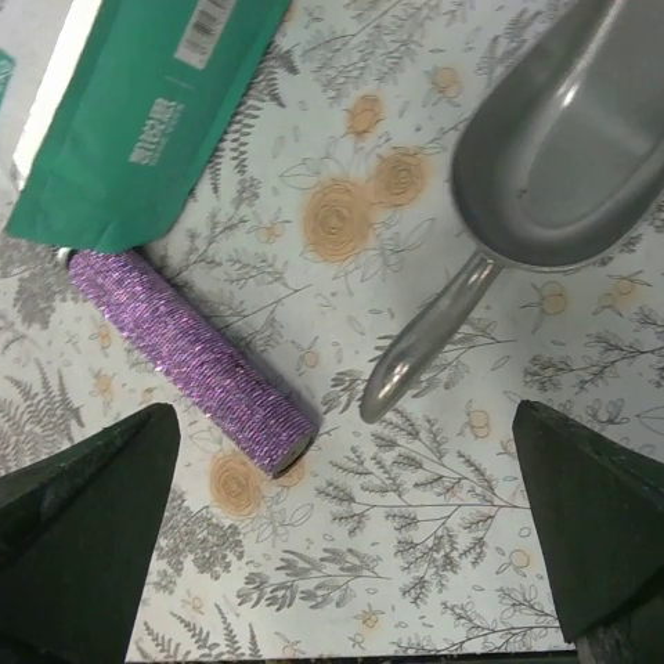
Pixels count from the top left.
I need to move sideways to line up with the metal scoop near (585, 127), and the move is 0.10 meters to the right.
The fingertips would come level with the metal scoop near (585, 127) after a forward move of 0.14 meters.
